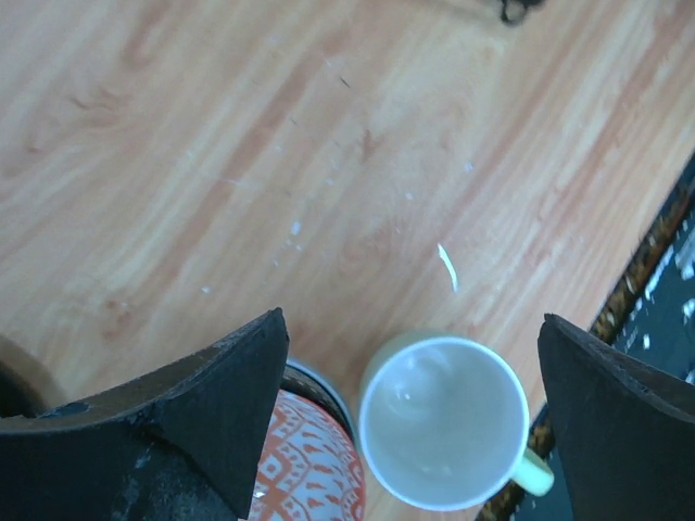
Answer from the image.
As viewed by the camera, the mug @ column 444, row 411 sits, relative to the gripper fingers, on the right.
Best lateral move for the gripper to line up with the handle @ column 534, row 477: right.
